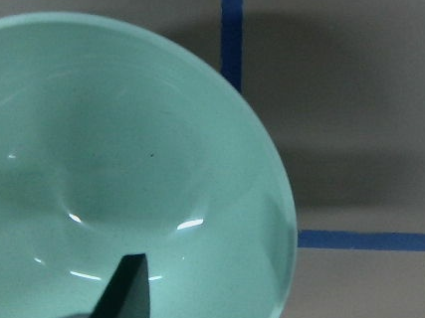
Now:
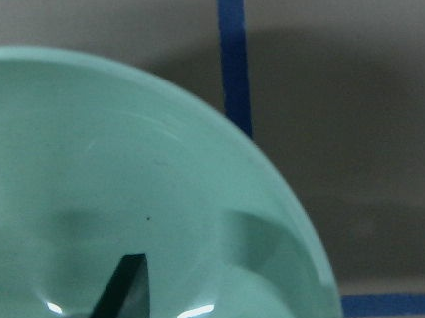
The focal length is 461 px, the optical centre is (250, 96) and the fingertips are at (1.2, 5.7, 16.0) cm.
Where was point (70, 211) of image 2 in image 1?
[92, 144]
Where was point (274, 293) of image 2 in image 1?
[249, 220]
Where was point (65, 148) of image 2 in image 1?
[92, 93]
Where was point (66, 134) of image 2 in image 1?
[91, 83]
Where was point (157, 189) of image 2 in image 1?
[163, 132]
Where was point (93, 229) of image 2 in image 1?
[106, 160]
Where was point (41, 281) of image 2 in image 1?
[65, 198]
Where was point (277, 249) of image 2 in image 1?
[254, 186]
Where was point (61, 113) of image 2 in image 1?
[91, 65]
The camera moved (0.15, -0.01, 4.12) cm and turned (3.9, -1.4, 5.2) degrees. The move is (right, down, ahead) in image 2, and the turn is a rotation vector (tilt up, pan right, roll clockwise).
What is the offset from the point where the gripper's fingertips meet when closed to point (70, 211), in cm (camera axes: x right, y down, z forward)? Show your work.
Match in image 1: (92, 144)
Lens distortion: small
With the camera's turn undone = (92, 144) rotated by (-3.9, 1.4, -5.2) degrees = (109, 189)
Disparity in x = 109 − 70 = 39 px
Pixels from centre = 109 − 250 = -141 px
Depth = (focal length × move right − pixels from centre × move ahead) ÷ disparity = (461 × 0.15 − (-141) × 4.12) ÷ 39 = (69.15 − (-580.92)) ÷ 39 = 650.07 ÷ 39 = 16.7 cm
Right of the camera = (x − centre x) × depth ÷ focal length = (70 − 250) × 16.7 ÷ 461 = -6.5 cm
Down from the camera = (y − centre y) × depth ÷ focal length = (211 − 96) × 16.7 ÷ 461 = 4.2 cm
From the fingertips = (right, down, depth) − fingertips = (-6.5, 4.2, 16.7) − (1.2, 5.7, 16.0) = (-7.7, -1.5, 0.7) cm
Would the fingertips close on that exact spot? no
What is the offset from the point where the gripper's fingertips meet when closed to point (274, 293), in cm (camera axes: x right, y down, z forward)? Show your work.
Match in image 1: (249, 220)
Lens distortion: small
With the camera's turn undone = (249, 220) rotated by (-3.9, 1.4, -5.2) degrees = (273, 253)
Disparity in y = 253 − 293 = -40 px
Pixels from centre = 253 − 96 = 157 px
Depth = (focal length × move down − pixels from centre × move ahead) ÷ disparity = (461 × (-0.01) − 157 × 4.12) ÷ (-40) = (-4.61 − 646.84) ÷ (-40) = -651.45 ÷ (-40) = 16.3 cm
Right of the camera = (x − centre x) × depth ÷ focal length = (274 − 250) × 16.3 ÷ 461 = 0.8 cm
Down from the camera = (y − centre y) × depth ÷ focal length = (293 − 96) × 16.3 ÷ 461 = 7.0 cm
From the fingertips = (right, down, depth) − fingertips = (0.8, 7.0, 16.3) − (1.2, 5.7, 16.0) = (-0.4, 1.3, 0.3) cm
Would the fingertips close on that exact spot? maybe
